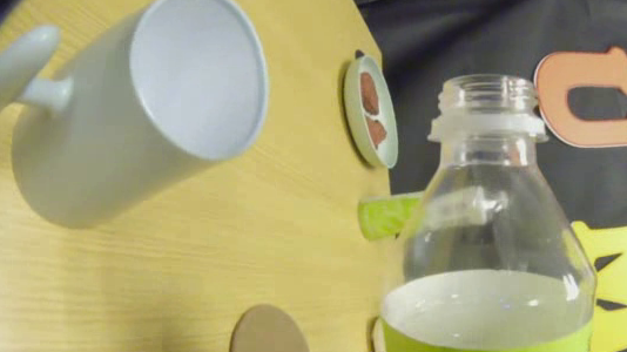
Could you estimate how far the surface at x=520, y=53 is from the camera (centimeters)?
Its depth is about 77.8 centimetres.

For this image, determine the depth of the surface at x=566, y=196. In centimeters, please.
65.3 centimetres.

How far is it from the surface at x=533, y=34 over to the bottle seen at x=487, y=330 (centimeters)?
Straight line: 96.7 centimetres.

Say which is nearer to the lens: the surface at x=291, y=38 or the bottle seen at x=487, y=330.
I'd say the bottle seen at x=487, y=330.

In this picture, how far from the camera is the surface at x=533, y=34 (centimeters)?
Close to 78.2 centimetres.

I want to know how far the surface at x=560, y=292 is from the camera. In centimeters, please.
Around 7.2 centimetres.

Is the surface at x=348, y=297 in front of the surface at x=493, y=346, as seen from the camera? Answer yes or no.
No.

